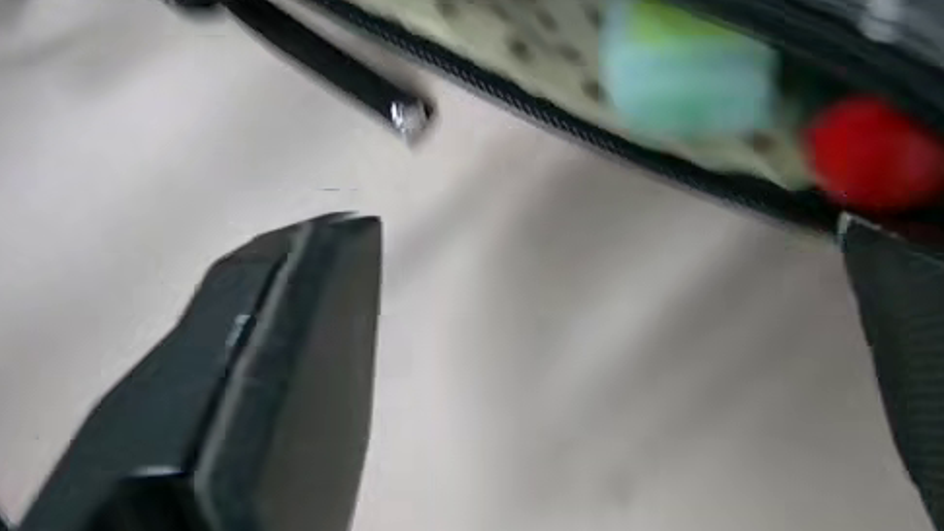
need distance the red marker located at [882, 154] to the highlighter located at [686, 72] The 3D distance between the red marker located at [882, 154] and the highlighter located at [686, 72] comes to 2.7 cm.
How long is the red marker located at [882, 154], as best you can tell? Based on the photo, the length of the red marker located at [882, 154] is estimated at 1.8 cm.
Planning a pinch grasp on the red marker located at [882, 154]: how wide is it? To fit around the red marker located at [882, 154], the fingers should spread 1.3 cm.
